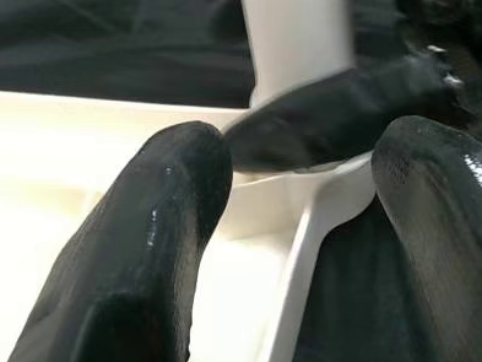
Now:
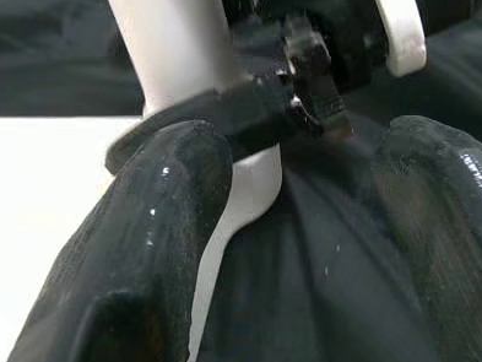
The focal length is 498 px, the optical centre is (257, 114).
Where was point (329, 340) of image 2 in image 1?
[424, 346]
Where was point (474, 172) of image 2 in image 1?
on the gripper
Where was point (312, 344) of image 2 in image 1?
[406, 348]
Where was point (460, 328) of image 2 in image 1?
on the gripper
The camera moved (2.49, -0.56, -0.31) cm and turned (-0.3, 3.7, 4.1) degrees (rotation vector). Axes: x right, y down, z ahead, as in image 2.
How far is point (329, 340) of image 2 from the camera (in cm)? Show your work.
In image 1: (424, 346)
Lens distortion: small
Without the rotation = (424, 346) rotated by (0.3, -3.7, -4.1) degrees = (404, 327)
Shift in x = 404 - 329 = 75 px
Pixels from centre = 404 - 257 = 147 px
Depth = (focal length * move right - pixels from centre * move ahead) / shift = (498 * 2.49 - 147 * (-0.31)) / 75 = (1240.02 - (-45.57)) / 75 = 1285.59 / 75 = 17.1 cm
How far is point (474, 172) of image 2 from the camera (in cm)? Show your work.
In image 1: it moves with the camera, so can't triangulate
Depth by eye: about 6.8 cm
